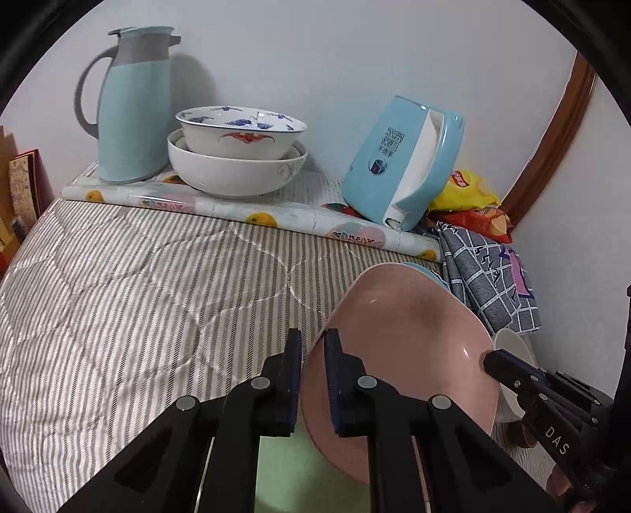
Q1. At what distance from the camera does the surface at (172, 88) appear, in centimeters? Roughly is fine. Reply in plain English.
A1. From the viewpoint of this photo, the surface at (172, 88) is 27 centimeters away.

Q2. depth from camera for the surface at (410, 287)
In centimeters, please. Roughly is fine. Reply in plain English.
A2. The surface at (410, 287) sits 17 centimeters from the camera.

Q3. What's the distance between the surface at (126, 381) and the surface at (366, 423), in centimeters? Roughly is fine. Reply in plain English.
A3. Between the surface at (126, 381) and the surface at (366, 423), the distance is 19 centimeters.

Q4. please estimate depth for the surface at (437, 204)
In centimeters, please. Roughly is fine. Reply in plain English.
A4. The surface at (437, 204) appears at a camera distance of 38 centimeters.

